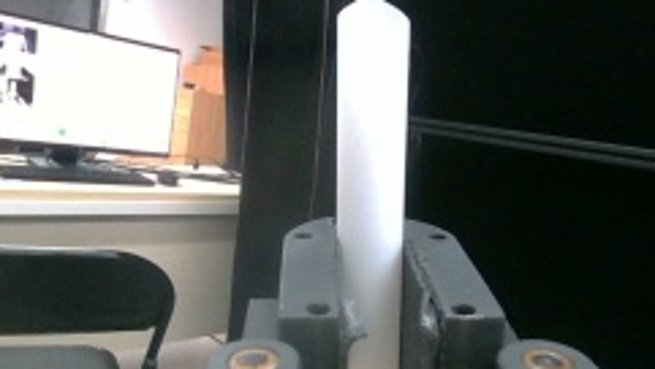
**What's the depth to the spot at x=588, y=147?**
1.23 meters

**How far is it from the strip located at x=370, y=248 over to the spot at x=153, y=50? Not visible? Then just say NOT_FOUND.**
1.91 meters

